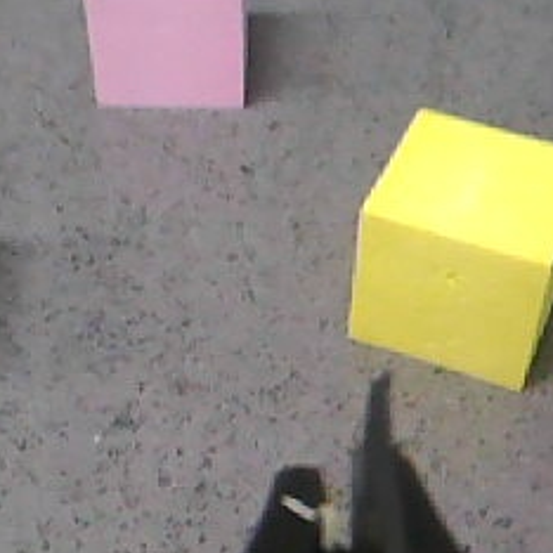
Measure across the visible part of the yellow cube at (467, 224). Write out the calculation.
Physical size ~ 8.1 cm
Edges: (425, 358), (498, 129)
Size in pixels = sqrt((498 - 425)**2 + (358 - 129)**2) = 240 px
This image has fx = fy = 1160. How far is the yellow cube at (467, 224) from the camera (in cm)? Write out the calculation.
Distance = focal length * physical size / size in pixels = 1160 * 8.1 / 240 = 39.1 cm
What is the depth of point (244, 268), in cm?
42.3
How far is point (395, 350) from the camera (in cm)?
39.5
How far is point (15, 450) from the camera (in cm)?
36.0
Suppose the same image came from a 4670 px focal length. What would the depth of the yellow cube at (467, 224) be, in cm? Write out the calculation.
Distance = focal length * physical size / size in pixels = 4670 * 8.1 / 240 = 157.6 cm
